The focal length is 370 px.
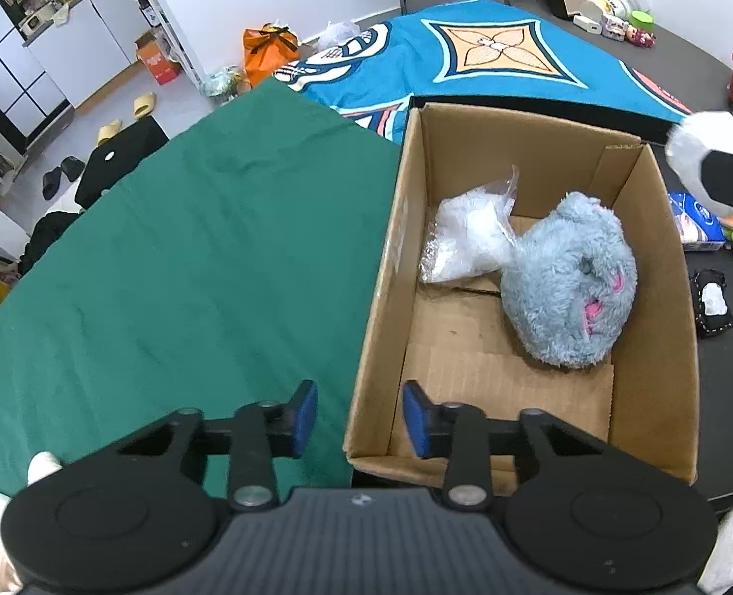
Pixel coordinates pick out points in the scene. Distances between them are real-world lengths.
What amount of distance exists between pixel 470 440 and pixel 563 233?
134 millimetres

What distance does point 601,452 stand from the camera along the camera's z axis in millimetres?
67

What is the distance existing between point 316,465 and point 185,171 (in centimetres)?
33.9

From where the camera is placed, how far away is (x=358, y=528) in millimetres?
50

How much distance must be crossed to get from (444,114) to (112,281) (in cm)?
34.8

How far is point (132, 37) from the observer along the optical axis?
1410mm

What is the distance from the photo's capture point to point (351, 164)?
315mm

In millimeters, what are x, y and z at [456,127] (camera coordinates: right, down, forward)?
(53, -100, 194)

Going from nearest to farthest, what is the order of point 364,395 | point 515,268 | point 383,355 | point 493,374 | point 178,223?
point 364,395 → point 383,355 → point 515,268 → point 493,374 → point 178,223

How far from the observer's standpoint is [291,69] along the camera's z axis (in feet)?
1.307

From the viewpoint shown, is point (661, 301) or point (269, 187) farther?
point (269, 187)

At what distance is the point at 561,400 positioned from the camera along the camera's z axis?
187 millimetres

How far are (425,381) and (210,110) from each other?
123.1 centimetres

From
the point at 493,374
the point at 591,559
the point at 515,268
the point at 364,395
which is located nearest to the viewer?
the point at 591,559

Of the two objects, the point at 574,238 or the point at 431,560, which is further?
the point at 574,238

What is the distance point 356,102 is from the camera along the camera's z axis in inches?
13.96

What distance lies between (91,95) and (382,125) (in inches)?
94.46

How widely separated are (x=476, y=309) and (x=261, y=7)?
1324mm

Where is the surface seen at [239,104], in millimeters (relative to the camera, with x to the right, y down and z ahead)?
(-160, -246, 400)

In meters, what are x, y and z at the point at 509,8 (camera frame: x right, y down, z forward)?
(0.227, -0.453, 0.406)

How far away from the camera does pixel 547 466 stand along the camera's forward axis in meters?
0.064

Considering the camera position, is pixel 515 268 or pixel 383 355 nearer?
pixel 383 355

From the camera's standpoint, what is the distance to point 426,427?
95mm
